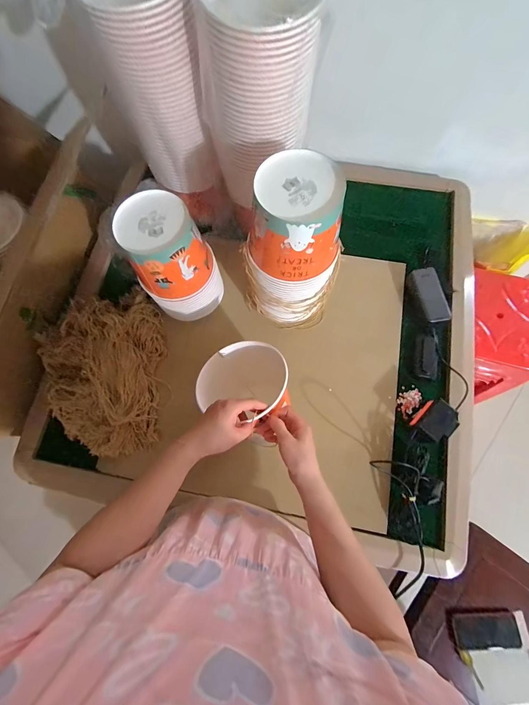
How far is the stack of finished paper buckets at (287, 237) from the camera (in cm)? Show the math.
Opposite edges: (309, 150), (282, 326)
Physical span across the view ≈ 33.8 cm
Apparent span = √((309 − 282)² + (326 − 150)²) = 178 px
Focal length ≈ 300 px
Depth = focal length × physical span ÷ apparent span = 300 × 33.8 ÷ 178 = 57.0 cm
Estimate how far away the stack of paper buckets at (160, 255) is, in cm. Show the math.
Opposite edges: (133, 194), (205, 316)
Physical span across the view ≈ 28.8 cm
Apparent span = √((205 − 133)² + (316 − 194)²) = 142 px
Depth = focal length × physical span ÷ apparent span = 300 × 28.8 ÷ 142 = 60.8 cm
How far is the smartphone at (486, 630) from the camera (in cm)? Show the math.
Opposite edges: (452, 631), (518, 628)
Physical span across the view ≈ 17.1 cm
Apparent span = √((518 − 452)² + (631 − 628)²) = 66 px
Depth = focal length × physical span ÷ apparent span = 300 × 17.1 ÷ 66 = 77.7 cm
